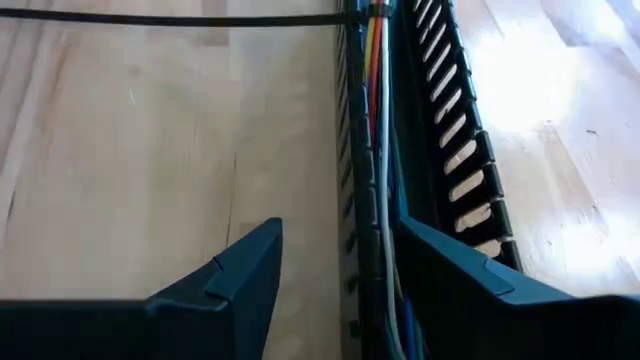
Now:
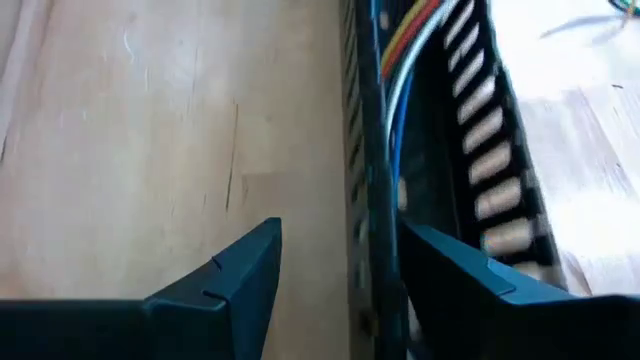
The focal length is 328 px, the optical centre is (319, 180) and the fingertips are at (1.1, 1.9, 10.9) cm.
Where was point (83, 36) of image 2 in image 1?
[90, 91]
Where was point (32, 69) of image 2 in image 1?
[40, 131]
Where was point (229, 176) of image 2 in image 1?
[227, 225]
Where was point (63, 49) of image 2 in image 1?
[70, 105]
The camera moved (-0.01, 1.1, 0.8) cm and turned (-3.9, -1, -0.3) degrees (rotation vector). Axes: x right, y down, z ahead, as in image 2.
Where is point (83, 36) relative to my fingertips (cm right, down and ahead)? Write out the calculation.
Same point in image 1: (90, 91)
Lens distortion: small
Corrected for the turn = (90, 91) rotated by (3.9, 1, 0.3) degrees = (94, 67)
Disparity in y = 67 - 36 = 31 px
Pixels from centre = 67 - 180 = -113 px
Depth = (focal length · move down - pixels from centre · move ahead) / disparity = (328 · 1.1 - (-113) · 0.8) / 31 = (360.8 - (-90.4)) / 31 = 451.2 / 31 = 14.6 cm
Right of the camera ≈ -10.7 cm
Down from the camera ≈ -6.5 cm
Offset = (right, down, depth) - fingertips = (-10.7, -6.5, 14.6) - (1.1, 1.9, 10.9) = (-11.8, -8.4, 3.7) cm
If I closed now, would that point be between the fingertips? no
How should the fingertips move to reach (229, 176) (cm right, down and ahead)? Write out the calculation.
Same point in image 1: (227, 225)
Lens distortion: small
Corrected for the turn = (227, 225) rotated by (3.9, 1, 0.3) degrees = (234, 202)
Disparity in y = 202 - 176 = 26 px
Pixels from centre = 202 - 180 = 22 px
Depth = (focal length · move down - pixels from centre · move ahead) / disparity = (328 · 1.1 - 22 · 0.8) / 26 = (360.8 - 17.6) / 26 = 343.2 / 26 = 13.2 cm
Right of the camera = (x - centre x) · depth / focal length = (229 - 319) · 13.2 / 328 = -3.6 cm
Down from the camera = (y - centre y) · depth / focal length = (176 - 180) · 13.2 / 328 = -0.2 cm
Offset = (right, down, depth) - fingertips = (-3.6, -0.2, 13.2) - (1.1, 1.9, 10.9) = (-4.7, -2.1, 2.3) cm
If I closed now, would that point be between the fingertips? no
